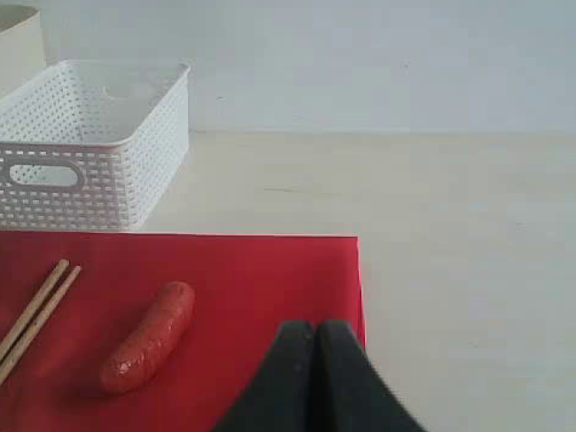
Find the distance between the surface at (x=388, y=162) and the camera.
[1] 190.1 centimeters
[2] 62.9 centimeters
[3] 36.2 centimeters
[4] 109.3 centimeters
[2]
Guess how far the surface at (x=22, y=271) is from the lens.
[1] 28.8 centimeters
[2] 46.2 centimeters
[2]
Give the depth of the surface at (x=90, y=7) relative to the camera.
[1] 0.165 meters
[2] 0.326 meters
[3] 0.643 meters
[3]
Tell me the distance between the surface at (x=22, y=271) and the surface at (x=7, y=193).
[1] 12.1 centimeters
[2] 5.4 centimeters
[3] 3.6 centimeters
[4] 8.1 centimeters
[4]
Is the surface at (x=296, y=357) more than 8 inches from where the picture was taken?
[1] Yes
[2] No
[2]
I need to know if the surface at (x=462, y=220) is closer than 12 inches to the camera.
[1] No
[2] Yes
[1]
